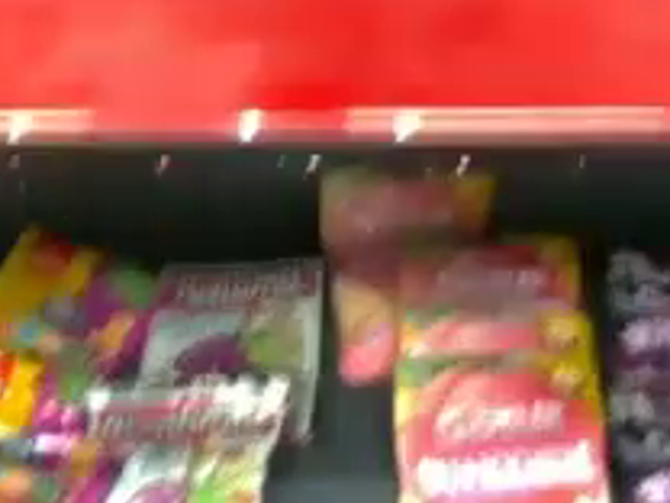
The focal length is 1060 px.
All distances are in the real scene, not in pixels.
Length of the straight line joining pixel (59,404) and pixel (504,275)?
27.6 centimeters.

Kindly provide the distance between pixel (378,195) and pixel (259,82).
45.8 centimeters.

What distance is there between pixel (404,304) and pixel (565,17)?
43.3 centimeters.

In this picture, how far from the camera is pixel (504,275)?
66.3 centimeters.

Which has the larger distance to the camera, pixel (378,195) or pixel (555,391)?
Pixel (378,195).

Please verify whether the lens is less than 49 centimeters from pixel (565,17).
Yes.

